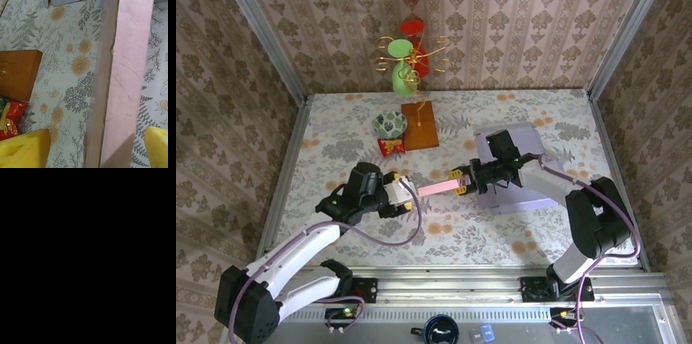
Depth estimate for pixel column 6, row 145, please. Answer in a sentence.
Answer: I'd say 75 millimeters.
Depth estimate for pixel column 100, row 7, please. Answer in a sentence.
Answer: I'd say 293 millimeters.
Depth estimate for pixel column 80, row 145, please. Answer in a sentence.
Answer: I'd say 234 millimeters.
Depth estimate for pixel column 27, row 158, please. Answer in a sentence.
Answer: I'd say 69 millimeters.
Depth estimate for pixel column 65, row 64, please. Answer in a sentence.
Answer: I'd say 297 millimeters.
